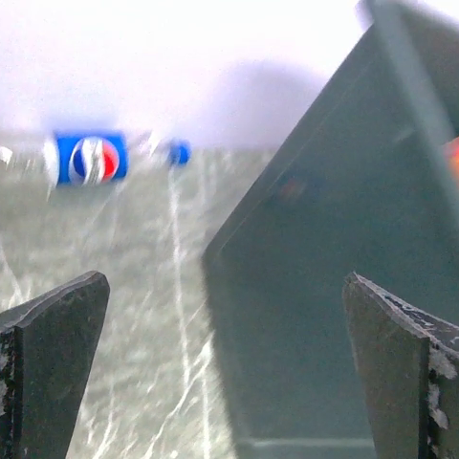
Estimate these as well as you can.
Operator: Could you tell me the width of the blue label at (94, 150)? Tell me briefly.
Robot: The blue label at (94, 150): about 7.0cm.
